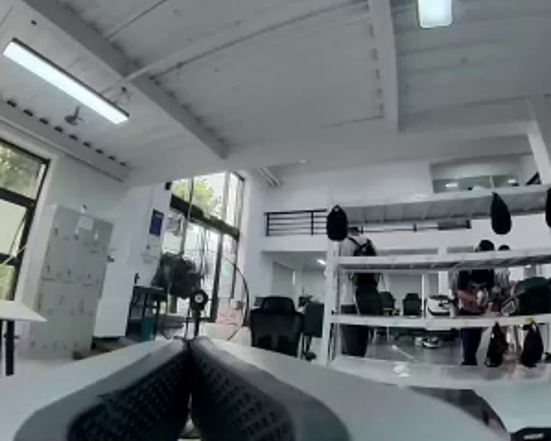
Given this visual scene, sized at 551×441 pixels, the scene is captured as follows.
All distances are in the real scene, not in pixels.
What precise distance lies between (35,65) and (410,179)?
28.931 feet

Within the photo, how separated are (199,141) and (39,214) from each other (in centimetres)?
256.2

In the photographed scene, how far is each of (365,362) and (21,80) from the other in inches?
180.75

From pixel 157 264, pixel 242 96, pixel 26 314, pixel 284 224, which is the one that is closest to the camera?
pixel 26 314

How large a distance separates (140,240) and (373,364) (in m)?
4.22

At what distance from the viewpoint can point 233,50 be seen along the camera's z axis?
2.10 m

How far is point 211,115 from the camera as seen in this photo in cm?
299.2

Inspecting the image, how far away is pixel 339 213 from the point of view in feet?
7.60

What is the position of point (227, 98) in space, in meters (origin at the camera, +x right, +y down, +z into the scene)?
(-0.456, -1.275, 2.728)

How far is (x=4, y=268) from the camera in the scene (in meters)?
2.69

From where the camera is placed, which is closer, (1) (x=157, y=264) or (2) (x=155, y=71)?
(2) (x=155, y=71)

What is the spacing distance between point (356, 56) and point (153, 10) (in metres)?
1.71

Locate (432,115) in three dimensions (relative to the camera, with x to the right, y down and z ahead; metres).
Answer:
(1.755, -1.081, 2.898)

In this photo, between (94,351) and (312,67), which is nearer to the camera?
(312,67)

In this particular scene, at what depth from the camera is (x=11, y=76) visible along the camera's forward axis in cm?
189.7

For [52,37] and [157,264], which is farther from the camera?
[157,264]

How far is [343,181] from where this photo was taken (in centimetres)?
854.1

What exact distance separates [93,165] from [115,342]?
2815mm

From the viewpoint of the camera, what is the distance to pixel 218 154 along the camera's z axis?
3506 millimetres

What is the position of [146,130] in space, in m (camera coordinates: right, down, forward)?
(-1.633, -1.183, 3.209)

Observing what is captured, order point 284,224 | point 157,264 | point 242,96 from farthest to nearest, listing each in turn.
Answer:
point 284,224 → point 157,264 → point 242,96

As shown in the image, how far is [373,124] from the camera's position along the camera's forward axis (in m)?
3.10

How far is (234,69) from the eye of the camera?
232.6 centimetres
